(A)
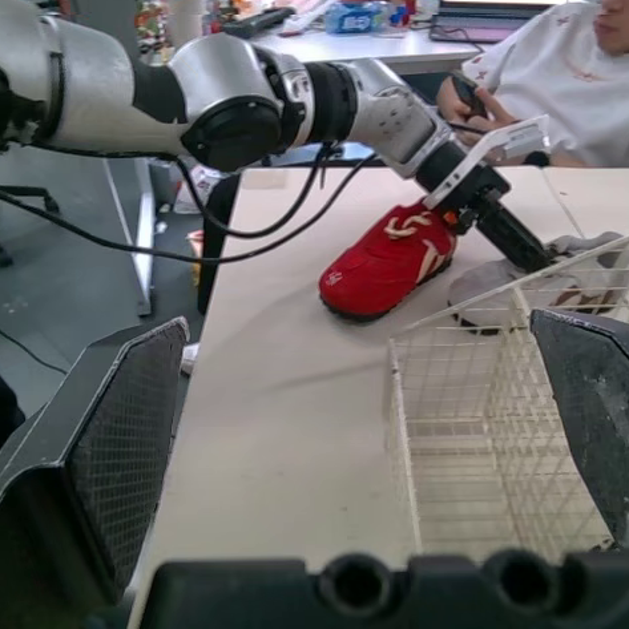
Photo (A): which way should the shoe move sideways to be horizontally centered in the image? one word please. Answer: left
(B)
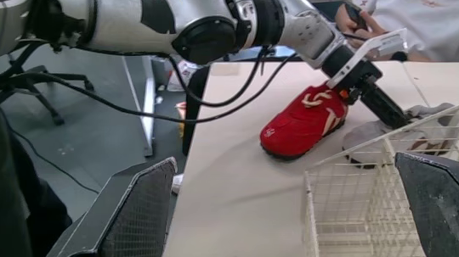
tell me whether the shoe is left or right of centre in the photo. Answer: right
